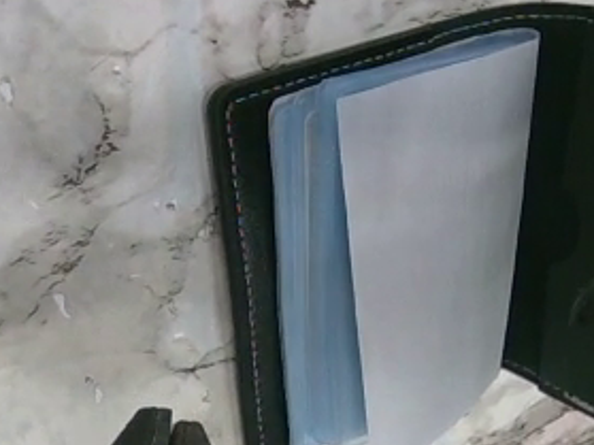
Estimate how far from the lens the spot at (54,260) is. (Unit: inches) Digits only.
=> 6.6
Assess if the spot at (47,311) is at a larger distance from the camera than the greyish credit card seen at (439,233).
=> no
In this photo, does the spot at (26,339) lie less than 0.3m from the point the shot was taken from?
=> yes
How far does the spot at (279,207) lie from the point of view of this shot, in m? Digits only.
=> 0.183
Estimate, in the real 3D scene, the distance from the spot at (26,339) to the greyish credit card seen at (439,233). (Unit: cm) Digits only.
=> 10.1
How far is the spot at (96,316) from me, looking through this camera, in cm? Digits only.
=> 17.8
